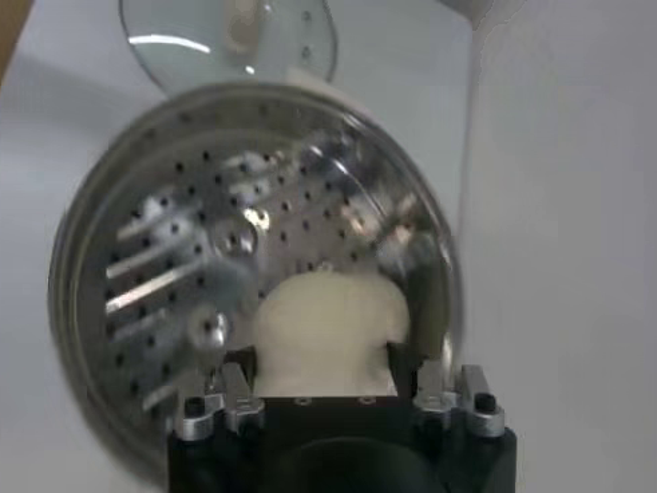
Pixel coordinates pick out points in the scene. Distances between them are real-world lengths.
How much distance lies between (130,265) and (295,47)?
15.91 inches

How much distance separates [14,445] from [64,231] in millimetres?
278

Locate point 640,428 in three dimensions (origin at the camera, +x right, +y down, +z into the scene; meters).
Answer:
(0.264, 0.154, 0.383)

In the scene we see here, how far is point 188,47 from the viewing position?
0.542 m

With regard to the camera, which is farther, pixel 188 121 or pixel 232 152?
pixel 232 152

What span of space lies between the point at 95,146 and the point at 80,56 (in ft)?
0.362

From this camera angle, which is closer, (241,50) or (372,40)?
(241,50)

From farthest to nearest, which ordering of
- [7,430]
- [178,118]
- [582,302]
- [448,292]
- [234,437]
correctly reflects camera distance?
[582,302] → [7,430] → [448,292] → [178,118] → [234,437]

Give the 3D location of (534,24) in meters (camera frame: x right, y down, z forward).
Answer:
(0.300, -0.323, 0.663)

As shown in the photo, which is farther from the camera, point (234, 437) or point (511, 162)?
point (511, 162)

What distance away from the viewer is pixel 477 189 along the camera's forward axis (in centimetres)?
66.7

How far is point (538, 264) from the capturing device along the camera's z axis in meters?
0.531

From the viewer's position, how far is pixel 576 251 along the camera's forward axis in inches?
19.39

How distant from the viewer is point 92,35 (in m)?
0.505

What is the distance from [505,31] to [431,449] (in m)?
0.731

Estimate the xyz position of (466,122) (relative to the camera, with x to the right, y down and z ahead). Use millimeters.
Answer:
(213, -192, 700)

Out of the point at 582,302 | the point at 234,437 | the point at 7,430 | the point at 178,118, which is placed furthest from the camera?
the point at 582,302

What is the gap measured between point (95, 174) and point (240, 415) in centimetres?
20.2

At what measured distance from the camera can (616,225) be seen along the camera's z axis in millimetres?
462

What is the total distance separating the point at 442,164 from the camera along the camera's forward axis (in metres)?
0.664

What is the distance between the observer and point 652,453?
0.370 meters

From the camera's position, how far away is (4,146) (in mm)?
446

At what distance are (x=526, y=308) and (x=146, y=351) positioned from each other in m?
0.420
